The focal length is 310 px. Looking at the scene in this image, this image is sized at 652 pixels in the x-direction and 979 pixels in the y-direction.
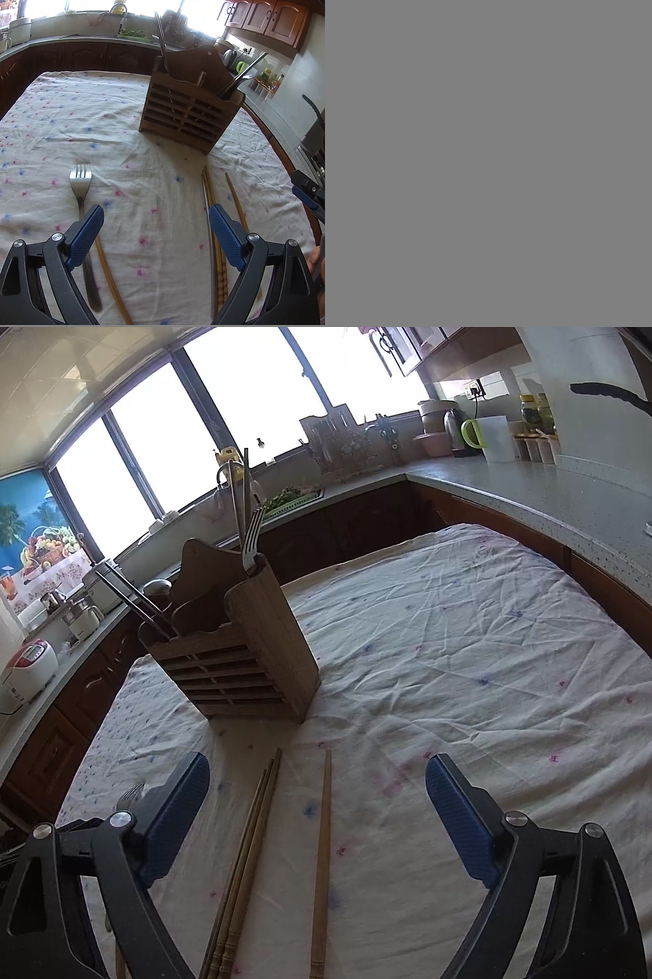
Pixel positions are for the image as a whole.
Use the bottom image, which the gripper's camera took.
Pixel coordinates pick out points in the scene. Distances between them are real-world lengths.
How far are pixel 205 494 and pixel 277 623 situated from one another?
1902 millimetres

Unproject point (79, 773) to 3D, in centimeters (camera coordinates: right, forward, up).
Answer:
(-42.2, 37.4, -19.8)

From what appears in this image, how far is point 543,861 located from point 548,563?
1.353 ft

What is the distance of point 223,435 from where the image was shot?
4.928 ft

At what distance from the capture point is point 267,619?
0.251 m

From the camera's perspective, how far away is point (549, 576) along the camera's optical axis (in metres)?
0.296

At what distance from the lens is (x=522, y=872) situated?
4.5cm

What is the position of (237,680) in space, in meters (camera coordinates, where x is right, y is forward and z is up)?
(-0.081, 0.275, -0.024)

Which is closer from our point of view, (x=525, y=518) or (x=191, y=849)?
(x=191, y=849)

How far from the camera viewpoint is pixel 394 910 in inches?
5.00

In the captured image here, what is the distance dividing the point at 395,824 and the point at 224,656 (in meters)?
0.189

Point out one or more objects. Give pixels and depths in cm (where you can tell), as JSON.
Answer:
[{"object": "grey counter", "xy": [560, 493]}, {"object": "rice cooker", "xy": [28, 668]}, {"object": "single chopstick", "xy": [323, 853], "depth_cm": 17.4}]

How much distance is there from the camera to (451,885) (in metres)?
0.127

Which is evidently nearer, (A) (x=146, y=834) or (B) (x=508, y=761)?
(A) (x=146, y=834)

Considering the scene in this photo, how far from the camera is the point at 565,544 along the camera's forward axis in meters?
0.295

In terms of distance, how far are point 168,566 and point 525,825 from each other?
6.860 feet

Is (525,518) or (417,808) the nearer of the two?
(417,808)

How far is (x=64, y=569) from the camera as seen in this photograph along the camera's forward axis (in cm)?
154.0
